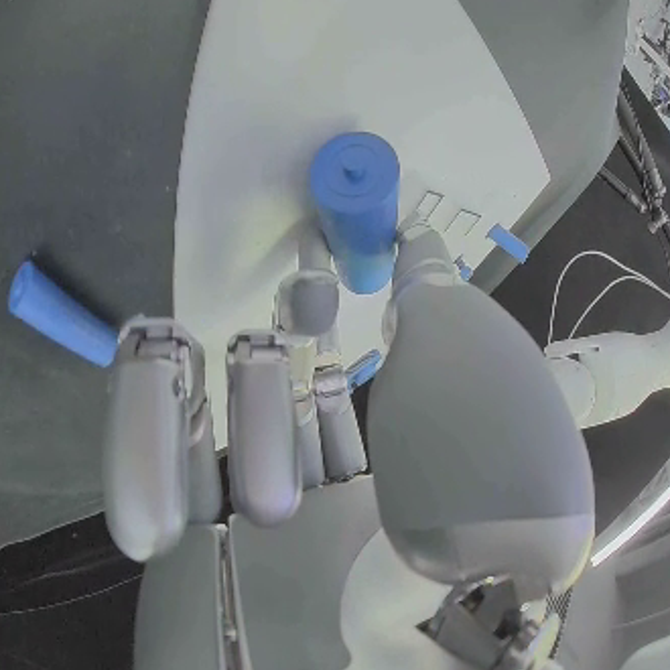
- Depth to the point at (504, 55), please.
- 9.4 centimetres
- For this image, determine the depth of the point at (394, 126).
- 10.4 centimetres
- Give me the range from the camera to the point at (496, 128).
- 13.4 centimetres
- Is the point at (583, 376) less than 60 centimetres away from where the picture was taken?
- yep
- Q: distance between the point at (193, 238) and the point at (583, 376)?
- 43.7 centimetres
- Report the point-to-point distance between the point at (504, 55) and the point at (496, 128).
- 4.5 centimetres
